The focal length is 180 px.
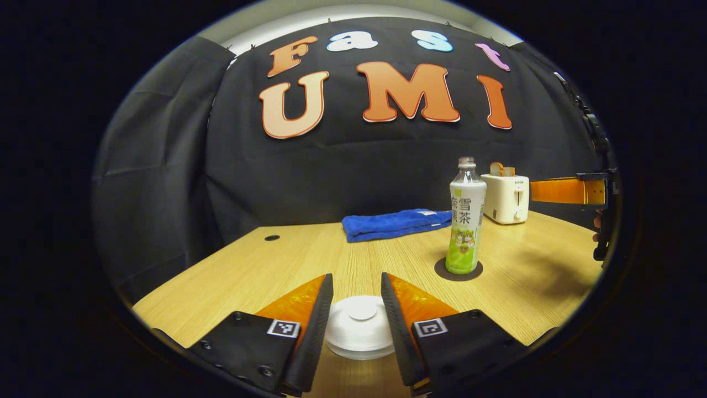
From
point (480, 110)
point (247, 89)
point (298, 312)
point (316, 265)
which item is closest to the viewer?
point (298, 312)

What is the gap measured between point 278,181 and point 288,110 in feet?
1.123

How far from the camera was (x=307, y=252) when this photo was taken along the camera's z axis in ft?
1.544

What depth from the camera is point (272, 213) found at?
0.721 metres

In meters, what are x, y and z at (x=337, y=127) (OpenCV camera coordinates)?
(-0.063, -0.311, 0.604)

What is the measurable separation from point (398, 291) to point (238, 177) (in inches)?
32.62

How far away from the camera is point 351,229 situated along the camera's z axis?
0.531 m

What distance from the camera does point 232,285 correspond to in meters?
0.276

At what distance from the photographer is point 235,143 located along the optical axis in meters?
0.644

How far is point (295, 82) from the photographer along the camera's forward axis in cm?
57.6

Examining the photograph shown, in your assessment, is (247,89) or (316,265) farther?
(247,89)

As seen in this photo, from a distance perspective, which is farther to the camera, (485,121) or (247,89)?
(247,89)

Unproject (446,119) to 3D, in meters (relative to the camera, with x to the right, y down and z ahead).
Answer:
(0.355, -0.359, 0.543)

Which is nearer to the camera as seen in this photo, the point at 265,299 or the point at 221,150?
the point at 265,299

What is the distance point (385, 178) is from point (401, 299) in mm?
575

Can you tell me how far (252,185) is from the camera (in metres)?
0.690

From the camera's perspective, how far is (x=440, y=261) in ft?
1.093

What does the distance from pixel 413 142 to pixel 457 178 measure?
15.74 inches

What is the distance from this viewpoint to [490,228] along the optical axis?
0.430m

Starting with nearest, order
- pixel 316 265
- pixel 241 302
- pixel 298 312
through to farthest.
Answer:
pixel 298 312 < pixel 241 302 < pixel 316 265

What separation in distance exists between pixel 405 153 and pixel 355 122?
0.222m

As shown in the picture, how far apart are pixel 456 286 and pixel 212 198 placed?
3.338 feet

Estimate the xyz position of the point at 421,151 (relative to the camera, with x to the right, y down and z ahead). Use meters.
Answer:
(0.247, -0.208, 0.595)
